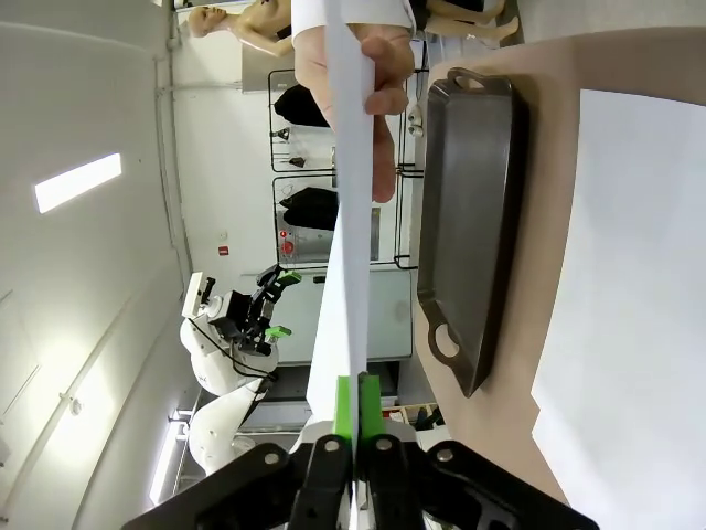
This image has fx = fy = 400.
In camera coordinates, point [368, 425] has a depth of 11 cm.
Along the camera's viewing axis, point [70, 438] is 181 cm out.
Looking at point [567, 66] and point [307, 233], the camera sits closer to point [567, 66].
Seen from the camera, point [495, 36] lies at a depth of 166 cm.
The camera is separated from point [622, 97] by 21 cm.
